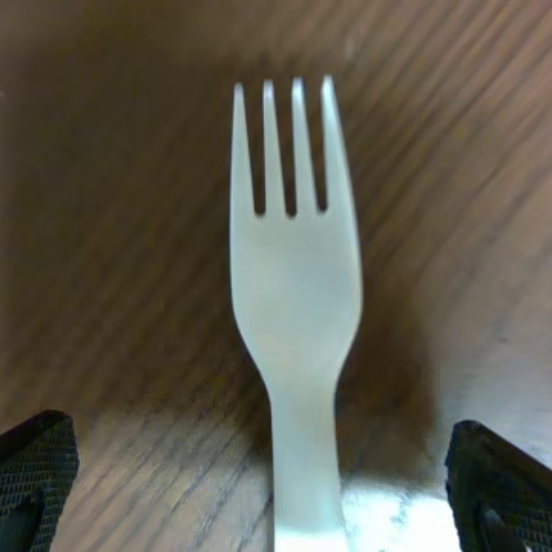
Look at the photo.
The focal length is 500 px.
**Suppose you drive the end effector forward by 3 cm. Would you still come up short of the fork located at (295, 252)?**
no

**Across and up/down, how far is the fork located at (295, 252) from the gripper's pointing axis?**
right 0.7 cm, then up 3.4 cm

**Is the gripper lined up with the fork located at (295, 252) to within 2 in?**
yes

